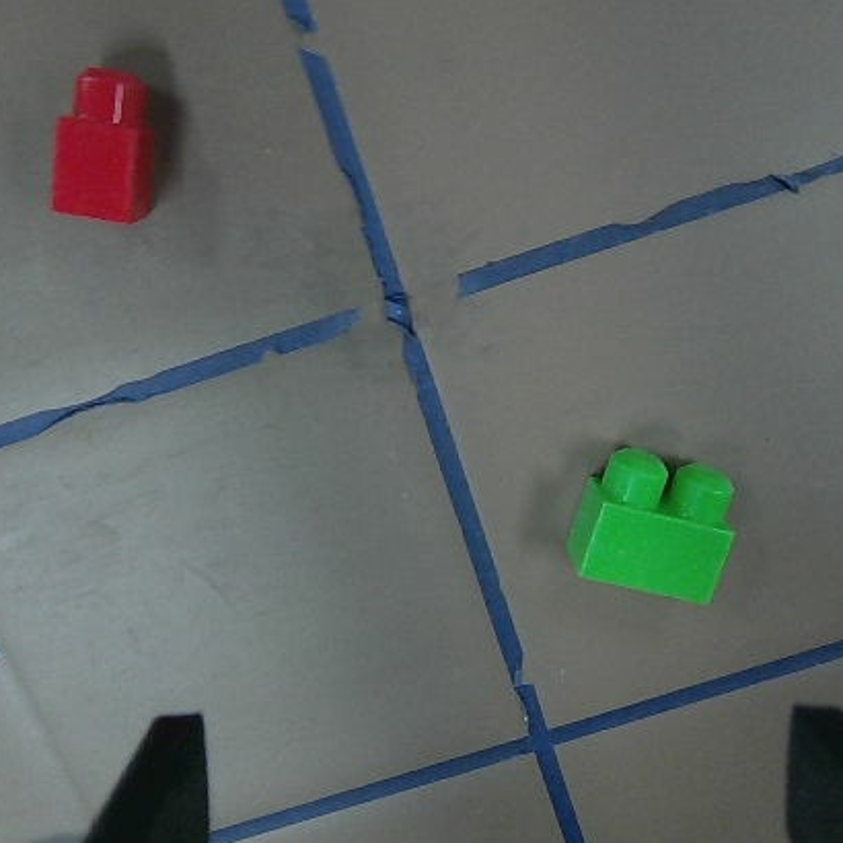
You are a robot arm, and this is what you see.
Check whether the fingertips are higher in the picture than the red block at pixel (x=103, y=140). No
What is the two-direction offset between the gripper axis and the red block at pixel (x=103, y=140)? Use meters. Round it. Left: 0.13 meters / up: 0.13 meters
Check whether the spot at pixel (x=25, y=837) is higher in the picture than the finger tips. No
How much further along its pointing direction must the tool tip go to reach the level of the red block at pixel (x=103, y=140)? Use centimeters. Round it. 22 centimeters
